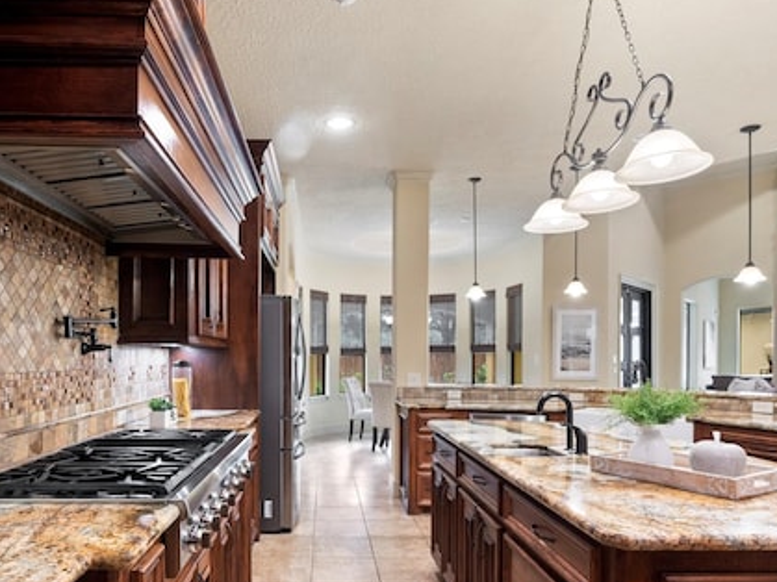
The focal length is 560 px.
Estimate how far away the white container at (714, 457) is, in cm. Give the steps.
Opposite edges: (689, 454), (747, 455)
True size ≈ 16.3 cm
Apparent size = √((747 − 689)² + (455 − 454)²) = 58 px
Distance = focal length × true size / apparent size = 560 × 16.3 / 58 = 157.4 cm
